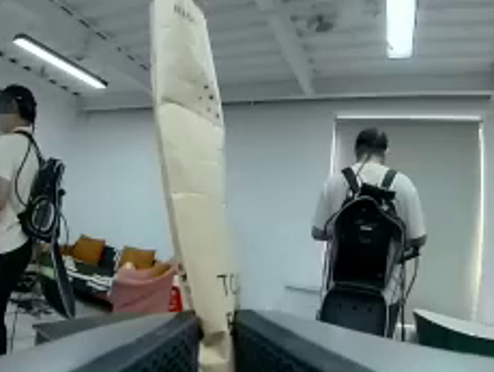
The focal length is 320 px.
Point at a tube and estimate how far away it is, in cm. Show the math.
Location: (190, 188)
Edge pixels: (168, 218), (226, 213)
Span in the image = √((226 − 168)² + (218 − 213)²) = 58 px
Physical span ≈ 2.1 cm
Distance from the camera = focal length × physical span ÷ span in the image = 320 × 2.1 ÷ 58 = 11.6 cm
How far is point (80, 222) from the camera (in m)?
4.635
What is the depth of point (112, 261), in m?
4.128
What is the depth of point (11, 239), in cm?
134.3
